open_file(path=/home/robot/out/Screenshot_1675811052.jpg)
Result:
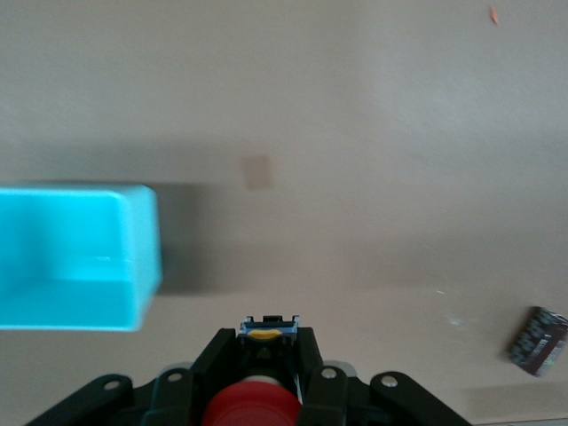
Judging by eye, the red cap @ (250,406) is 93 millimeters from the camera.
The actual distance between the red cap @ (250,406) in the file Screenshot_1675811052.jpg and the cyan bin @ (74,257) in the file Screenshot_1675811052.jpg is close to 294 millimeters.
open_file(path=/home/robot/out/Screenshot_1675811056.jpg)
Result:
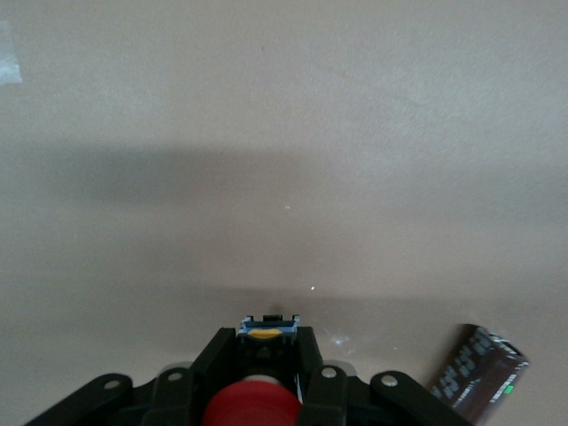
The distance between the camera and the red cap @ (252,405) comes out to 97 millimeters.
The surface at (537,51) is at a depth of 174 millimeters.
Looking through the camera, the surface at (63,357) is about 214 millimeters away.
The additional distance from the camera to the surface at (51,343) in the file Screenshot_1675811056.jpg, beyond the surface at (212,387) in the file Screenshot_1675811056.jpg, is 101 millimeters.
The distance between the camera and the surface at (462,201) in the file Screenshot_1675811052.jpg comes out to 309 millimeters.
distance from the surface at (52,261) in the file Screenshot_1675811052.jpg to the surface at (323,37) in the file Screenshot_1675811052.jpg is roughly 313 millimeters
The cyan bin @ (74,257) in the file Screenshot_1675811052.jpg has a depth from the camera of 319 millimeters.
